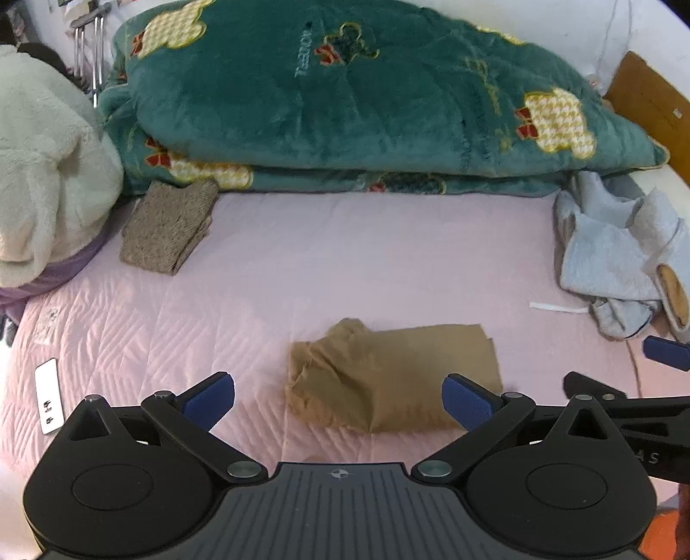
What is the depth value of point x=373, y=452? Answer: Maybe 0.449 meters.
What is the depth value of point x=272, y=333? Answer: Maybe 0.552 meters.
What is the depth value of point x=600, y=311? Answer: Maybe 0.538 meters.
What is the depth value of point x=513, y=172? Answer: Maybe 0.659 meters.
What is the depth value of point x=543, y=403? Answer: Maybe 0.481 meters.
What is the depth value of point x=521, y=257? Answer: Maybe 0.643 meters.
